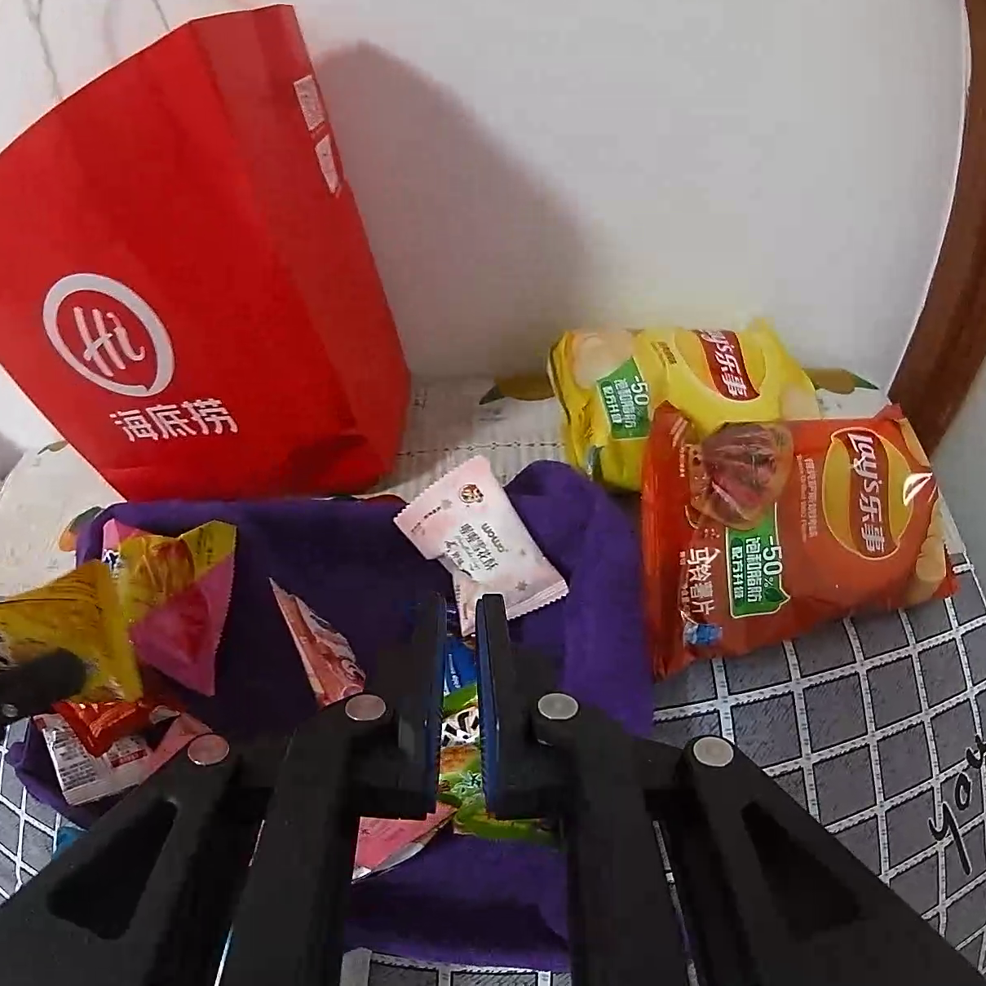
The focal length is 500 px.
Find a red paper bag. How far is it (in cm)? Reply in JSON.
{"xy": [161, 258], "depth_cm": 16.6}
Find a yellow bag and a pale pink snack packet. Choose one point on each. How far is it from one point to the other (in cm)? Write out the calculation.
Yellow bag: at (609, 376), depth ≈ 26.2 cm
Pale pink snack packet: at (464, 523), depth ≈ 23.1 cm
Difference in the image plane ≈ 11.1 cm
Depth difference = 26.2 - 23.1 = 3.1 cm
Straight-line distance = √(difference in the image plane² + depth difference²) = √(11.1² + 3.1²) = 11.5 cm
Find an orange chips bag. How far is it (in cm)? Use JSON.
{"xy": [772, 528], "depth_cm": 19.1}
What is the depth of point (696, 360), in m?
0.26
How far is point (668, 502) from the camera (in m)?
0.21
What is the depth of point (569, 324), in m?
0.34
